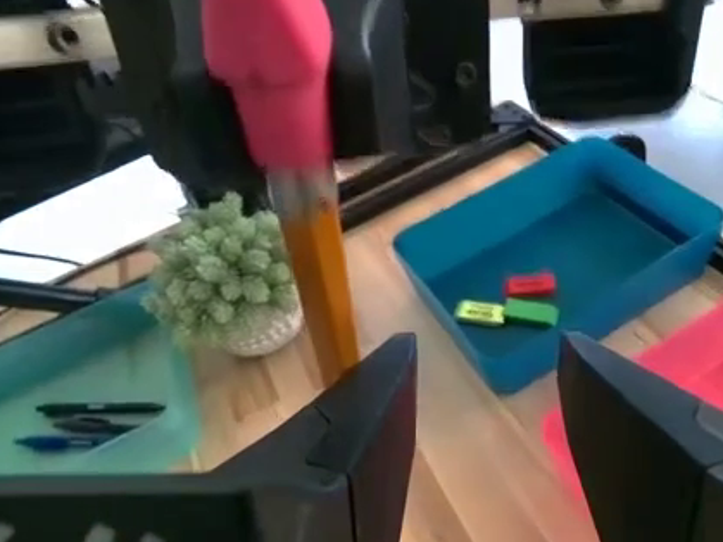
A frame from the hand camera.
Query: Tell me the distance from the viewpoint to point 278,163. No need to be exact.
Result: ~9 centimetres.
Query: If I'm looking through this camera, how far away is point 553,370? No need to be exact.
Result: ~47 centimetres.
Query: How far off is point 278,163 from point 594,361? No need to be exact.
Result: ~6 centimetres.
